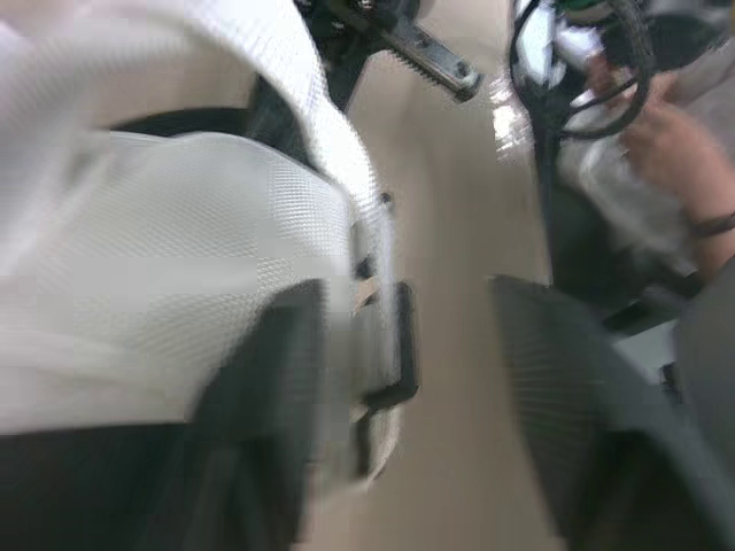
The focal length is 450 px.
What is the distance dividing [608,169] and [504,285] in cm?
86.9

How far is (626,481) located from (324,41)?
17.5cm

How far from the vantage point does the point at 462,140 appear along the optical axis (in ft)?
0.97

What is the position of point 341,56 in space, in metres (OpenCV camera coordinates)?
(-0.012, -0.084, 0.177)

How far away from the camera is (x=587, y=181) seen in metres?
0.85

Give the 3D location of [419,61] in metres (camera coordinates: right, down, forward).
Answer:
(0.018, -0.078, 0.166)

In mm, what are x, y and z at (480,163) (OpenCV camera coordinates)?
(70, -70, 290)

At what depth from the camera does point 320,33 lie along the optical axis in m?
0.18

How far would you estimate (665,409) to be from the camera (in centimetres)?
6.7

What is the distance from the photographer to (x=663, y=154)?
2.019ft

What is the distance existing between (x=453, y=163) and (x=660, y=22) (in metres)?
0.14

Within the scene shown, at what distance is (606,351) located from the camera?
0.07 meters

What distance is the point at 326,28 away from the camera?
0.18m

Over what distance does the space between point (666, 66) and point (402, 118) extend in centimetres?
17.0

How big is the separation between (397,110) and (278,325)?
9.21 inches

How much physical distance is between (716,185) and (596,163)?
0.28 meters

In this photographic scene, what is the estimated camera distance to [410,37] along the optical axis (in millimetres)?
165

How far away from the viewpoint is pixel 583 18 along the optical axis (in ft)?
0.91
